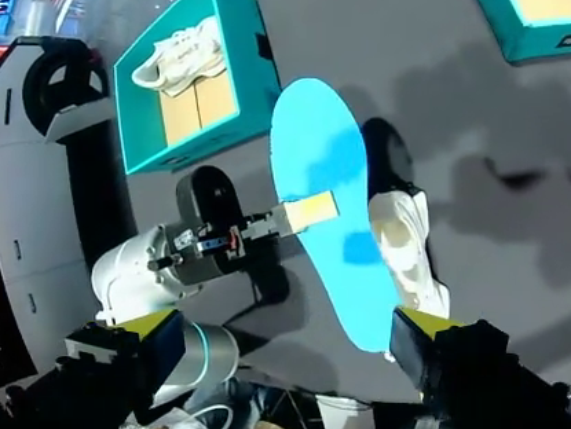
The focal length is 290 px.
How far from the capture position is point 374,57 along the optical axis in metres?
0.41

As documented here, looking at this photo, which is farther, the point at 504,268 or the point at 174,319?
the point at 504,268

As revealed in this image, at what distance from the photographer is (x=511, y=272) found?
35.9 centimetres

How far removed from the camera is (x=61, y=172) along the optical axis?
1.97m

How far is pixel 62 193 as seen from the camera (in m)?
1.98

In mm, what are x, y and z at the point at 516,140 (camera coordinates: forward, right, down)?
(323, 343, -107)

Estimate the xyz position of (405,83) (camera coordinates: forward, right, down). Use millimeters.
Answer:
(397, 187, -205)

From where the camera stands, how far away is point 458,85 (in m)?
0.35

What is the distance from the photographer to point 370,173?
1.513 feet

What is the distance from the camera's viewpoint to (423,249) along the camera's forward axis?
0.36 meters

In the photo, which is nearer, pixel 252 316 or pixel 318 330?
pixel 318 330

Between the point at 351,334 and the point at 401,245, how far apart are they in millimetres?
206

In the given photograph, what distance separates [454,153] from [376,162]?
5.12 inches

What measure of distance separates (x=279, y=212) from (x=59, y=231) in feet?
8.28

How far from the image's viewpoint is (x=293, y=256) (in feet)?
1.88

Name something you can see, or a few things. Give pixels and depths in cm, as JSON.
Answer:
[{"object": "shoe", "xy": [403, 244], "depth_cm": 41.0}, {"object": "insole", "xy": [328, 150], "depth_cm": 24.5}]

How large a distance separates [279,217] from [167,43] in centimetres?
49.9

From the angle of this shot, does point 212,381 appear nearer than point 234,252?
No
